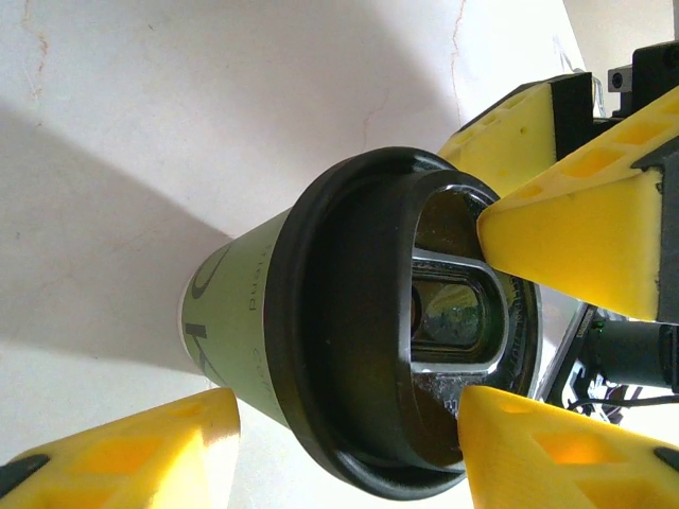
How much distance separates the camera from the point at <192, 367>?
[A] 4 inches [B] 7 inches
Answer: [B]
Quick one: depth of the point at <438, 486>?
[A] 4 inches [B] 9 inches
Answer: [A]
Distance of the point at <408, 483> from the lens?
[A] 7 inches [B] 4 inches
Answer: [B]
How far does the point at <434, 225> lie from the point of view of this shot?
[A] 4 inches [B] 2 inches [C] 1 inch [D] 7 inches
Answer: [A]
